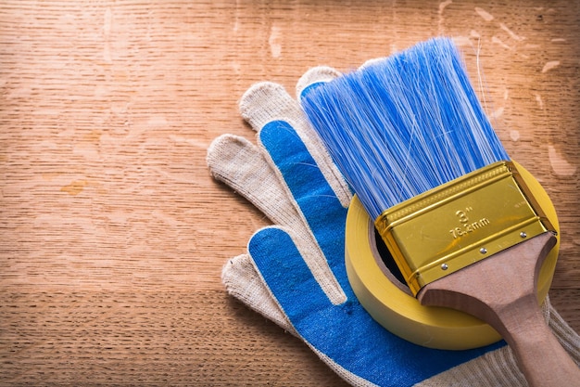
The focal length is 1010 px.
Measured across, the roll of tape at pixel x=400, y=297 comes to 10.3 cm.
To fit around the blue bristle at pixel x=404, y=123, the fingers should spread 8.5 cm.
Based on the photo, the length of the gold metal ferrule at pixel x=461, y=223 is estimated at 7.5 cm.
